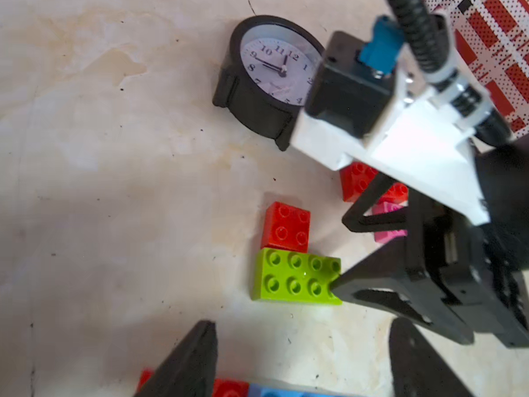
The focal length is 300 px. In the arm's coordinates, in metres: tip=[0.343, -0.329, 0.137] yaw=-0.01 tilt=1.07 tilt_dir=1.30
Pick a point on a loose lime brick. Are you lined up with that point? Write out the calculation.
Loose lime brick: pixel (295, 276)
Where the gripper would land if it went straight down: (218, 346)
Offset right in the image ≈ 0.045 m
Offset up in the image ≈ 0.040 m
Image right, in the arm's axes = (cos(yaw), sin(yaw)) = (cos(-0.01), sin(-0.01)) = (1.000, -0.010)
Image up, in the arm's axes = (-sin(yaw), cos(yaw)) = (0.010, 1.000)
Move = offset right * image right + offset up * image up = 0.045 * (1.000, -0.010) + 0.040 * (0.010, 1.000) = (0.045, 0.040) m
Goal = tip + move = (0.343, -0.329) + (0.045, 0.040) = (0.388, -0.289) m
Length of the move = sqrt(0.045^2 + 0.040^2) = 0.060 m
Lined up (within 0.02 m)? 0.060 >= 0.02, so no
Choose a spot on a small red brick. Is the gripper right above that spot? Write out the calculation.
Small red brick: pixel (286, 224)
Where the gripper would land if it went straight down: (218, 346)
Offset right in the image ≈ 0.036 m
Offset up in the image ≈ 0.075 m
Image right, in the arm's axes = (cos(yaw), sin(yaw)) = (cos(-0.01), sin(-0.01)) = (1.000, -0.010)
Image up, in the arm's axes = (-sin(yaw), cos(yaw)) = (0.010, 1.000)
Move = offset right * image right + offset up * image up = 0.036 * (1.000, -0.010) + 0.075 * (0.010, 1.000) = (0.037, 0.075) m
Goal = tip + move = (0.343, -0.329) + (0.037, 0.075) = (0.380, -0.254) m
Length of the move = sqrt(0.037^2 + 0.075^2) = 0.084 m
Lined up (within 0.02 m)? 0.084 >= 0.02, so no
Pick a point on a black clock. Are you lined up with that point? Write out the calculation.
Black clock: pixel (271, 76)
Where the gripper would land if it went straight down: (218, 346)
Offset right in the image ≈ 0.013 m
Offset up in the image ≈ 0.198 m
Image right, in the arm's axes = (cos(yaw), sin(yaw)) = (cos(-0.01), sin(-0.01)) = (1.000, -0.010)
Image up, in the arm's axes = (-sin(yaw), cos(yaw)) = (0.010, 1.000)
Move = offset right * image right + offset up * image up = 0.013 * (1.000, -0.010) + 0.198 * (0.010, 1.000) = (0.015, 0.198) m
Goal = tip + move = (0.343, -0.329) + (0.015, 0.198) = (0.358, -0.131) m
Length of the move = sqrt(0.015^2 + 0.198^2) = 0.199 m
Lined up (within 0.02 m)? 0.199 >= 0.02, so no
